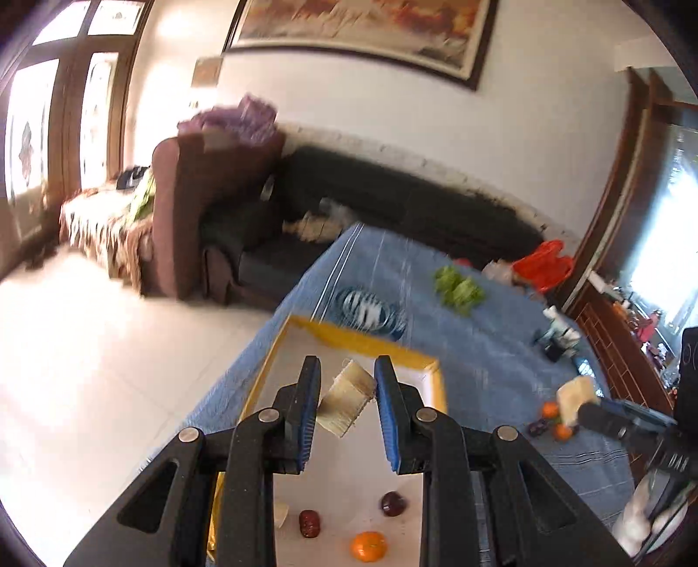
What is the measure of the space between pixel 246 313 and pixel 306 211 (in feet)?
2.285

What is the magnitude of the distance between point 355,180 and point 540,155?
132.1 cm

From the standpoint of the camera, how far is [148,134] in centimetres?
180.3

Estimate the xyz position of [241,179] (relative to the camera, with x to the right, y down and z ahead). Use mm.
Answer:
(-605, -645, 1340)

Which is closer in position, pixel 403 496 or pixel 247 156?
pixel 403 496

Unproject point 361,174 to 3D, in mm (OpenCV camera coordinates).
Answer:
(87, -732, 1539)

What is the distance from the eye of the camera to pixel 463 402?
1.249 ft

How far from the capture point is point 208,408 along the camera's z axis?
26.5 cm

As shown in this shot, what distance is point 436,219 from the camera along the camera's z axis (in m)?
1.518

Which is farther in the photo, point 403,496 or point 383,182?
point 383,182

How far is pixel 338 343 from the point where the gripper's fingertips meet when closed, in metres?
0.261

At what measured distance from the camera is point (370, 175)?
153.5 cm

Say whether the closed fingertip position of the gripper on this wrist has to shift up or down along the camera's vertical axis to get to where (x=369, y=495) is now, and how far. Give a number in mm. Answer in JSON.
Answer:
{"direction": "down", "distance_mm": 189}

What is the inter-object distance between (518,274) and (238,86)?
7.725 feet

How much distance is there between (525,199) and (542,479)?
2031 millimetres

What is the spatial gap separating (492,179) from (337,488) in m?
1.905

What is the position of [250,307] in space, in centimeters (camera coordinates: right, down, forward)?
(-56.8, 8.0, 150.1)

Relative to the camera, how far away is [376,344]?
1.262 ft

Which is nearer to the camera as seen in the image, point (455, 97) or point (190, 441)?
point (190, 441)

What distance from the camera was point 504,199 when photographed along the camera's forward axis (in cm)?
155.5

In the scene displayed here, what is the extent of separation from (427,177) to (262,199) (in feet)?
3.524

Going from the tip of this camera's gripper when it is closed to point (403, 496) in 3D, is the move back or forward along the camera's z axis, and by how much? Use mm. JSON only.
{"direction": "forward", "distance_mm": 110}

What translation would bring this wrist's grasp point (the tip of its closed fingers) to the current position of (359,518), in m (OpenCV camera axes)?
(0.012, 0.203, 0.079)

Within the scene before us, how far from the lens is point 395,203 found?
1543 mm

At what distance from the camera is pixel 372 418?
1.056 feet

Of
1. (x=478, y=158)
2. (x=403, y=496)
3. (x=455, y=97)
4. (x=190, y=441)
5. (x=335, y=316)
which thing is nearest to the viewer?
(x=190, y=441)

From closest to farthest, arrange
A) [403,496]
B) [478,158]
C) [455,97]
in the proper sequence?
[403,496], [455,97], [478,158]
